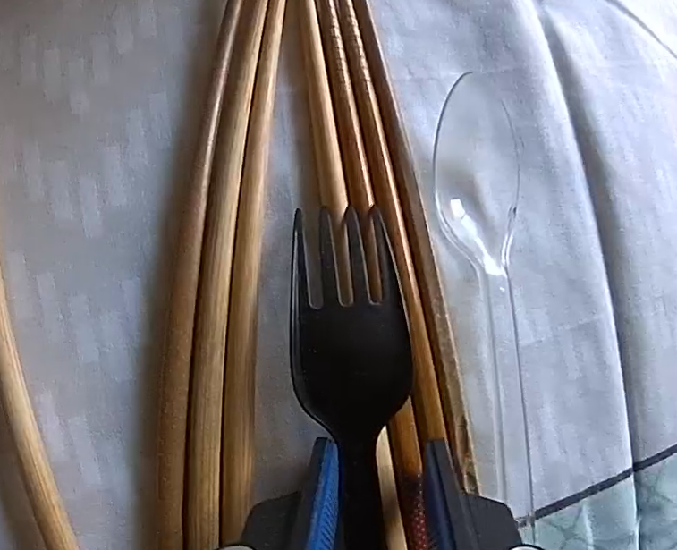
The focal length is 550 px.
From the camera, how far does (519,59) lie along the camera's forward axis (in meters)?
0.165

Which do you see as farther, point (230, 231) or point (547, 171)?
point (547, 171)

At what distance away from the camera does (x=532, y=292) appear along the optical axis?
0.149 m

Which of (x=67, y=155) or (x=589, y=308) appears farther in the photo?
(x=589, y=308)

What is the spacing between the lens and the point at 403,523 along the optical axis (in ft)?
0.396

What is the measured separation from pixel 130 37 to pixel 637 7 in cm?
19.8

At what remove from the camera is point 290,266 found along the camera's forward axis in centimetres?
13.3

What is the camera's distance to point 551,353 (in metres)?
0.147

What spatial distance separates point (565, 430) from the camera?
144 millimetres

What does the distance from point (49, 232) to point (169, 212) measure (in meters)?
0.030

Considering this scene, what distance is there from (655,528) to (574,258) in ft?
0.313

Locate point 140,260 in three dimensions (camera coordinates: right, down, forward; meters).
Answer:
(-0.047, -0.004, 0.124)

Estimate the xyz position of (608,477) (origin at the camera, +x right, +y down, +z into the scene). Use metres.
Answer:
(0.082, 0.061, 0.145)

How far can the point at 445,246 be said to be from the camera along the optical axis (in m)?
0.145

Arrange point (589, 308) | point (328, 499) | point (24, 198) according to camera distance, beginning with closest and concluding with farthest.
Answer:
point (328, 499), point (24, 198), point (589, 308)

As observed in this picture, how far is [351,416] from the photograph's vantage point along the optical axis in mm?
120

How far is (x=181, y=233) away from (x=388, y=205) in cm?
5.1

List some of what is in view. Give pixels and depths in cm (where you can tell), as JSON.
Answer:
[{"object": "clear plastic spoon", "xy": [476, 156]}, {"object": "cloth-covered table", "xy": [650, 182], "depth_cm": 17.1}, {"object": "black plastic fork", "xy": [350, 345], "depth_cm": 12.1}]
